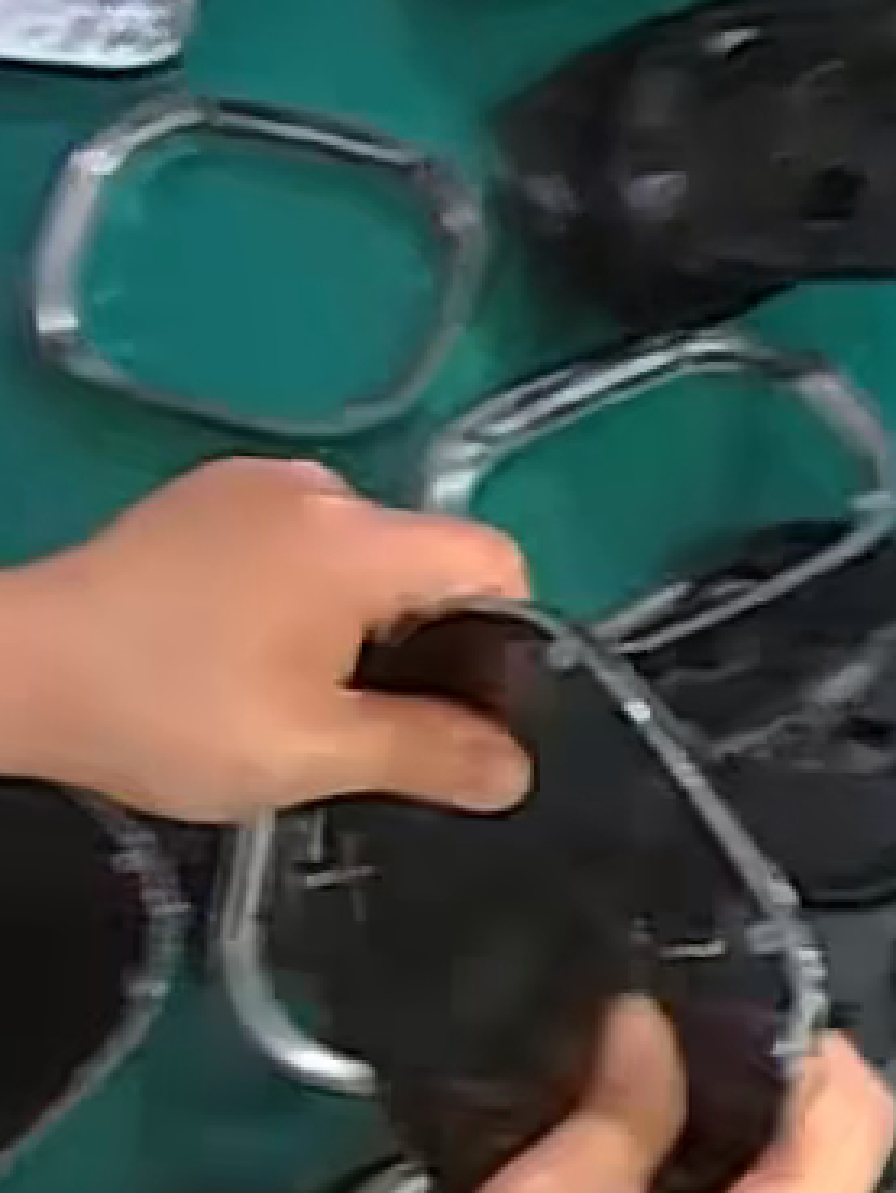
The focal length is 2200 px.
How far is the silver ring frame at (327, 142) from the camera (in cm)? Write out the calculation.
Endpoints: (29, 264), (488, 264)
True span ≈ 15.6 cm
Span in the image = 488 - 29 = 459 px
Distance from the camera = focal length * true span / span in the image = 2200 * 15.6 / 459 = 74.8 cm
